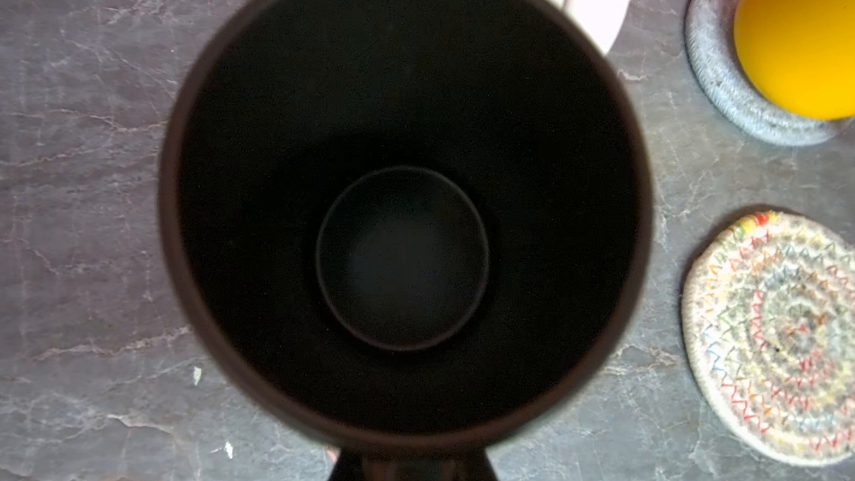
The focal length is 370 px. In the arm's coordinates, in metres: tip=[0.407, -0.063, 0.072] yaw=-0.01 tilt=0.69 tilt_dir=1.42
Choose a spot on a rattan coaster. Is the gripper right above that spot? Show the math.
Rattan coaster: at (788, 325)
Where the gripper would land: (409, 416)
Offset right in the image ≈ 0.184 m
Offset up in the image ≈ 0.014 m
Image right, in the arm's axes = (cos(yaw), sin(yaw)) = (cos(-0.01), sin(-0.01)) = (1.000, -0.010)
Image up, in the arm's axes = (-sin(yaw), cos(yaw)) = (0.010, 1.000)
Move = offset right · image right + offset up · image up = 0.184 · (1.000, -0.010) + 0.014 · (0.010, 1.000) = (0.184, 0.012) m
Goal = tip + move = (0.407, -0.063) + (0.184, 0.012) = (0.591, -0.051) m
Distance to move = √(0.184² + 0.012²) = 0.184 m
Lined up (within 0.02 m)? 0.184 ≥ 0.02, so no
